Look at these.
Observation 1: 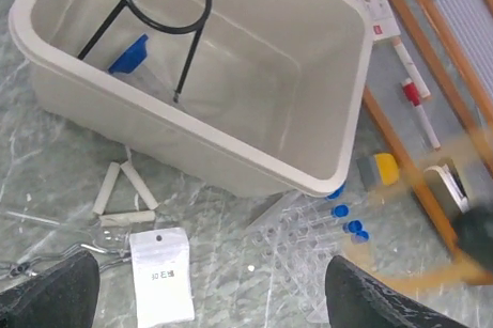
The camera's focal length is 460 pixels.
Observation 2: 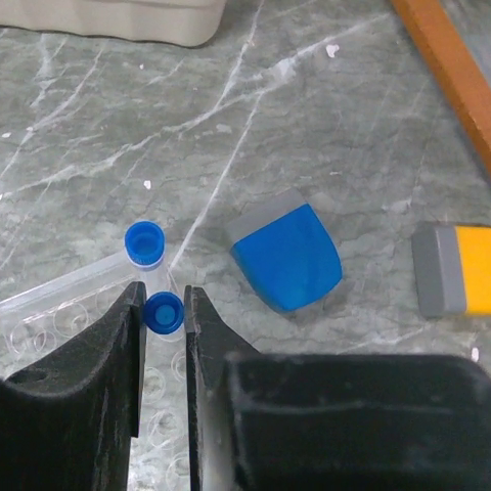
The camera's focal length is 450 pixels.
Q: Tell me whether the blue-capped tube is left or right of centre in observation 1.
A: left
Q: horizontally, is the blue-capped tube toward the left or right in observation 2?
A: left
